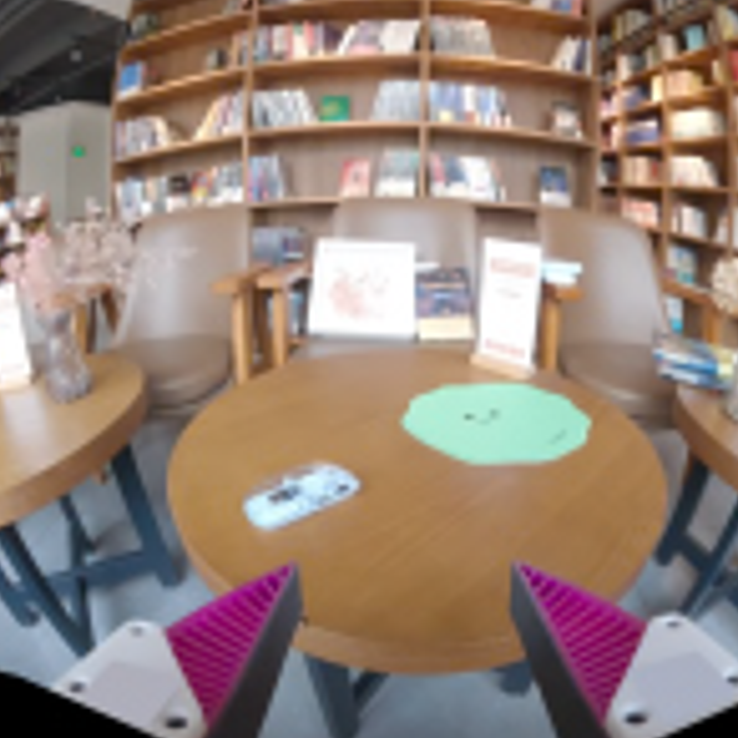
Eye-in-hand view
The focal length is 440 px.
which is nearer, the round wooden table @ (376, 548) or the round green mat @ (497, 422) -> round wooden table
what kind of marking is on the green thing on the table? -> a simple little smiley face
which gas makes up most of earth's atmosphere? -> nitrogen makes up most of it, at about 78 percent.
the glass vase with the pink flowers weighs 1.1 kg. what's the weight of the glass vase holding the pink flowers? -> 1.1 kg
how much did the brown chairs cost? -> there's no way to tell the price of the chairs from the photo.
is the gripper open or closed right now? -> it's open, with a wide gap between the two fingers.
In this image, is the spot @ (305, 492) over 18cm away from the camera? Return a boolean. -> true
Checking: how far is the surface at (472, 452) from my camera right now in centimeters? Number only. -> 48.5
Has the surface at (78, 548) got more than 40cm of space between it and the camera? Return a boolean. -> true
